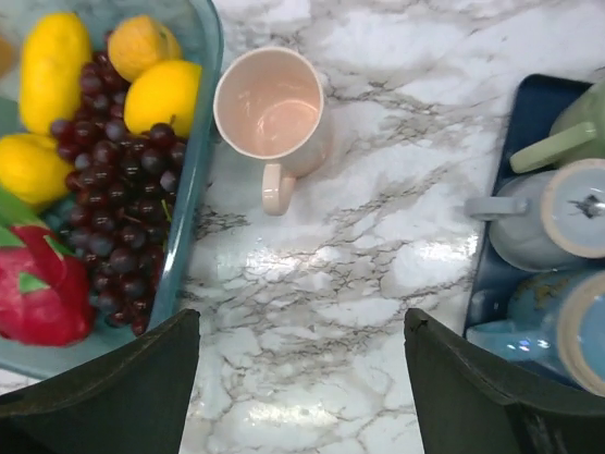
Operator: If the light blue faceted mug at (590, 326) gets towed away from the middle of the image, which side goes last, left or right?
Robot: Left
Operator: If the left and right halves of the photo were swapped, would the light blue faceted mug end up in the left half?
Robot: Yes
